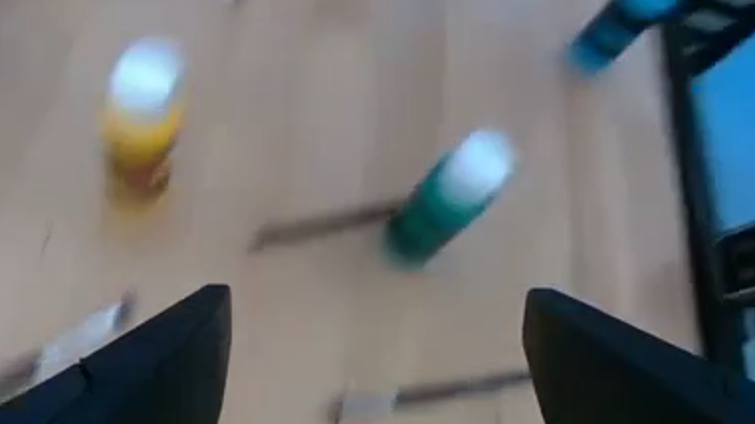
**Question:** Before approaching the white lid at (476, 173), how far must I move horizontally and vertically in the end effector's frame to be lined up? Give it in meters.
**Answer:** right by 0.064 m, down by 0.034 m

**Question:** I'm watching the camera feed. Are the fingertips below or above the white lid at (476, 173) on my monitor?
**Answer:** below

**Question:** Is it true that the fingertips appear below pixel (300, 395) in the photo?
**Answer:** no

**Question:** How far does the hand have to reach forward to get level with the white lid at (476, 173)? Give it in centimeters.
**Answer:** 19.1 cm

